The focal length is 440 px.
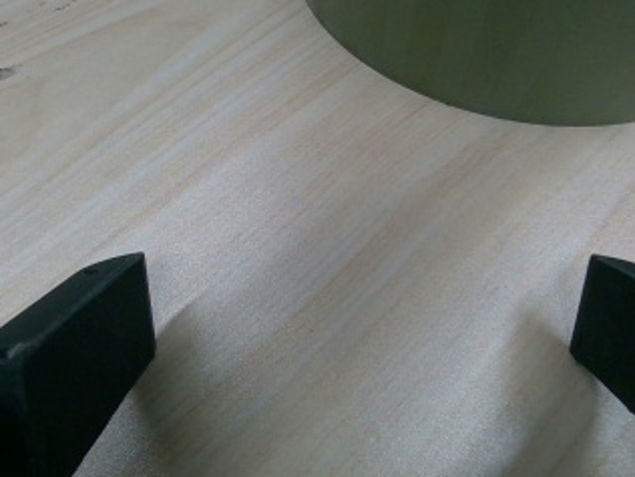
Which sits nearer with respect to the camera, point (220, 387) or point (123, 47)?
point (220, 387)

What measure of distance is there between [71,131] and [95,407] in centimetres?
9.0

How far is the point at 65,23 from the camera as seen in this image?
14.7 cm

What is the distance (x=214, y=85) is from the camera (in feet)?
0.437

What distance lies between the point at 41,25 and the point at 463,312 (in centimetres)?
16.1

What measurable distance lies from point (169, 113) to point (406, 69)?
0.230ft

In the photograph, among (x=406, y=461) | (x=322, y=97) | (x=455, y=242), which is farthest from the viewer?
(x=322, y=97)

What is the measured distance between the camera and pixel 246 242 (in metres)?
0.109

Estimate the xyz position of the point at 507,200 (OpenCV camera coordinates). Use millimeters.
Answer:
(50, -10, 113)

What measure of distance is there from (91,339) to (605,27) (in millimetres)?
116

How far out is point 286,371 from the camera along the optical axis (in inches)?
3.74

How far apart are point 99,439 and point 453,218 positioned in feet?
0.311

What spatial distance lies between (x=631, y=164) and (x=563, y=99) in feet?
0.089

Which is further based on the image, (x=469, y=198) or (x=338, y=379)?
(x=469, y=198)

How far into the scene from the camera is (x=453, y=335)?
9.8 centimetres

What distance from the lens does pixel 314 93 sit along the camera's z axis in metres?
0.131

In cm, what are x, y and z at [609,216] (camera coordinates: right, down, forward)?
(7.6, -0.6, 11.1)

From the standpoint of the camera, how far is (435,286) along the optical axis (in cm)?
10.3

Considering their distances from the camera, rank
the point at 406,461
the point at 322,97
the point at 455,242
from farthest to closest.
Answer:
the point at 322,97, the point at 455,242, the point at 406,461

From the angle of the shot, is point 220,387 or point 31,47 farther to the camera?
point 31,47

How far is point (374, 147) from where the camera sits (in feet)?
0.399

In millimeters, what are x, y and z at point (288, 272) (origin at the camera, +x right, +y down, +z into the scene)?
(-7, 8, 105)

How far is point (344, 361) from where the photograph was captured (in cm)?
9.6
